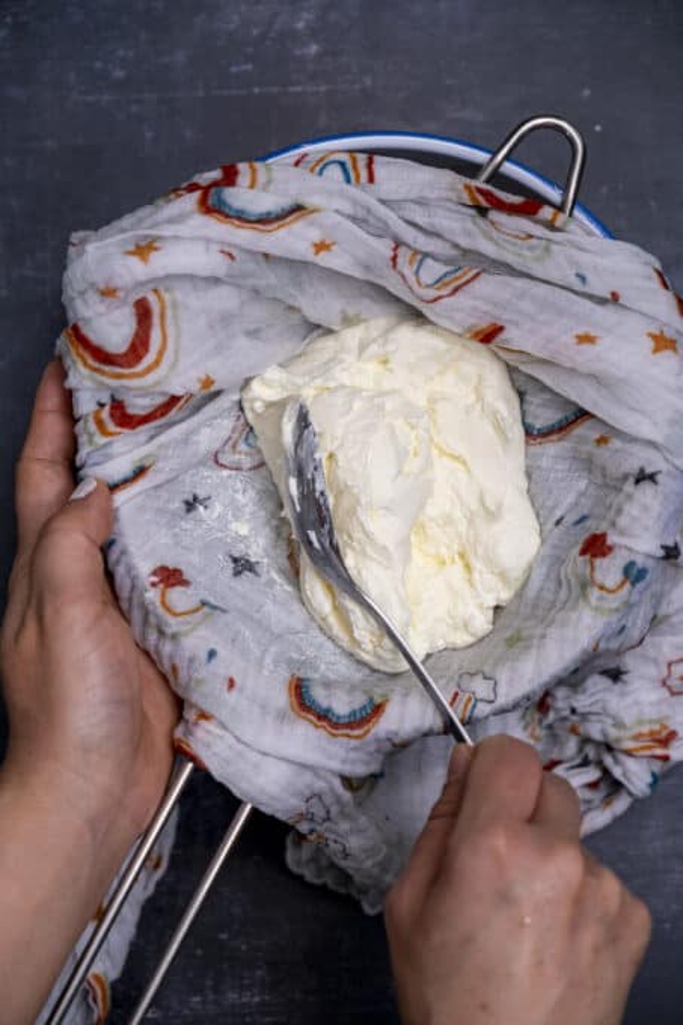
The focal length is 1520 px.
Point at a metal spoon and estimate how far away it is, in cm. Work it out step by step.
Location: (327, 546)
Opposite edges: (282, 419), (466, 742)
Size in pixels = sqrt((466 - 282)**2 + (742 - 419)**2) = 372 px
True size ~ 12.8 cm
Distance from the camera = focal length * true size / size in pixels = 1520 * 12.8 / 372 = 52.3 cm
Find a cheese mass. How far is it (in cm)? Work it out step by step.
Location: (409, 481)
Opposite edges: (367, 321), (451, 647)
Size in pixels = sqrt((451 - 367)**2 + (647 - 321)**2) = 337 px
True size ~ 11.9 cm
Distance from the camera = focal length * true size / size in pixels = 1520 * 11.9 / 337 = 53.7 cm
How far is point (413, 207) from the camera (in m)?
0.521
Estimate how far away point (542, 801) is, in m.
0.444
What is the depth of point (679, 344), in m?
0.507
